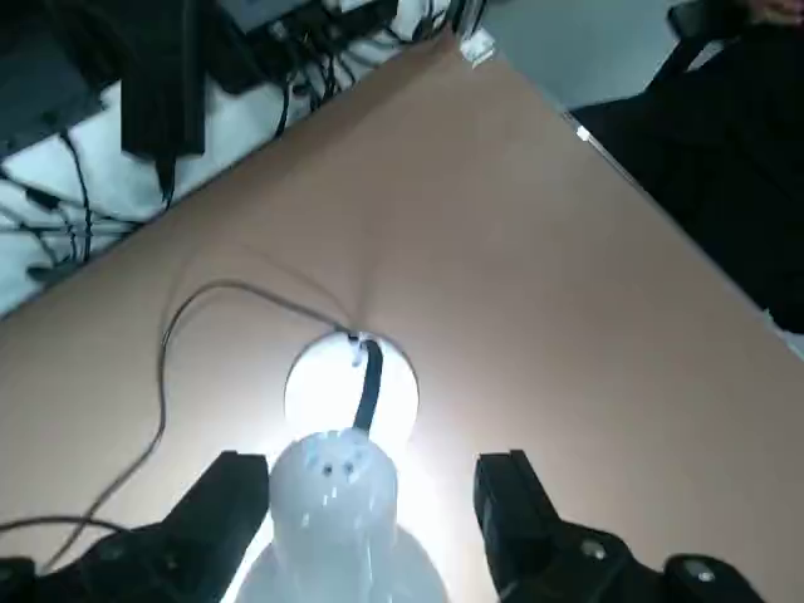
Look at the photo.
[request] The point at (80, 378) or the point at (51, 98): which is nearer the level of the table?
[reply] The point at (80, 378) is lower.
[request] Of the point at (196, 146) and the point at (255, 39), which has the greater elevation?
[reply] It's the point at (255, 39).
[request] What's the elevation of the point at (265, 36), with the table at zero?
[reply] It's 5.2 cm up.
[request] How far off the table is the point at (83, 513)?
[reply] Its height is 0.0 cm.
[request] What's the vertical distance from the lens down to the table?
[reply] It's 52.8 cm up.
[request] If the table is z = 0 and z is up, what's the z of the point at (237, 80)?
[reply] It's 1.7 cm up.
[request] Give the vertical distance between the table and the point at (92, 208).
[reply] Its height is 1.5 cm.
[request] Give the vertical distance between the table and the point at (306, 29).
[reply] Its height is 5.2 cm.
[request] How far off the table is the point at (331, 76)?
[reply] Its height is 1.6 cm.
